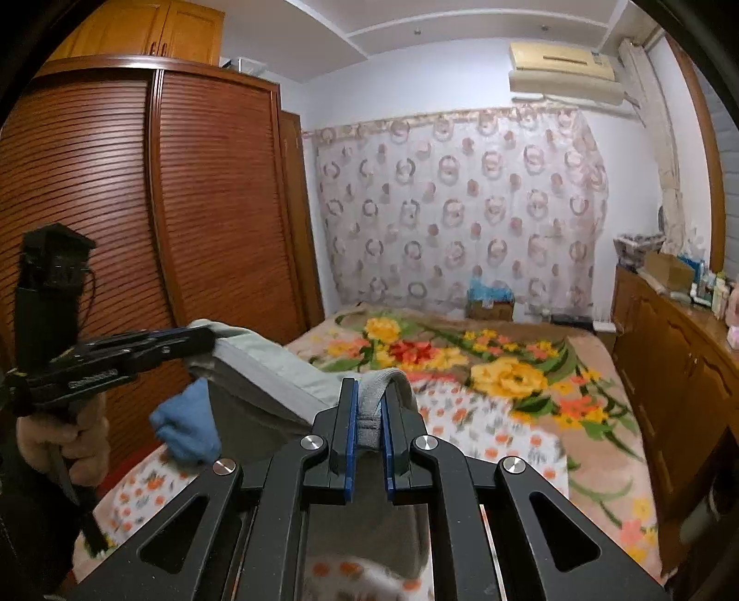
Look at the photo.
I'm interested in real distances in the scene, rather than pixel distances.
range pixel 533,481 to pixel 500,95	89 inches
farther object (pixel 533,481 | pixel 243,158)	pixel 243,158
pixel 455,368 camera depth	44 inches
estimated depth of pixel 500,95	55 inches
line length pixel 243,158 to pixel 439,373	48 inches
